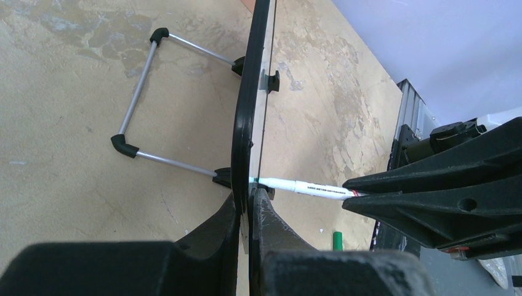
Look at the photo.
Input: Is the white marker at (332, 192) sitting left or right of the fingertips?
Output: Right
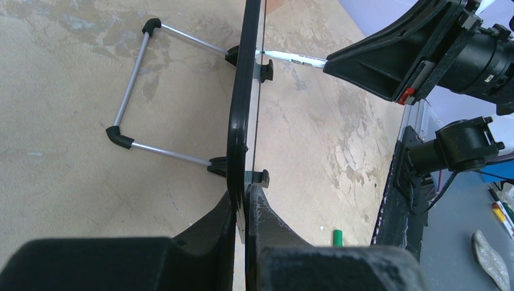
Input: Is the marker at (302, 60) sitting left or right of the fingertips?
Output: Right
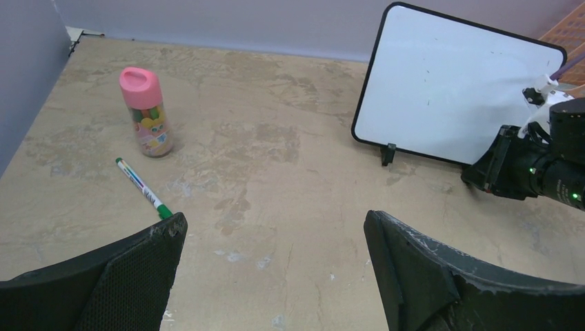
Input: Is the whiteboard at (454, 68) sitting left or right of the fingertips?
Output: Right
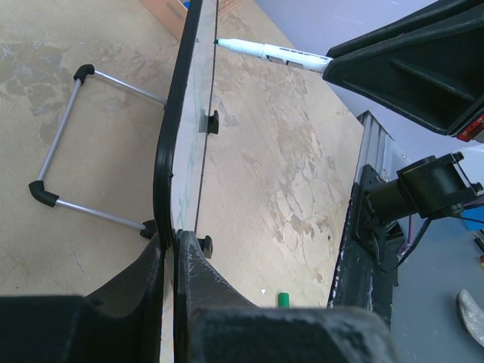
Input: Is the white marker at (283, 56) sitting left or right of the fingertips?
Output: Right
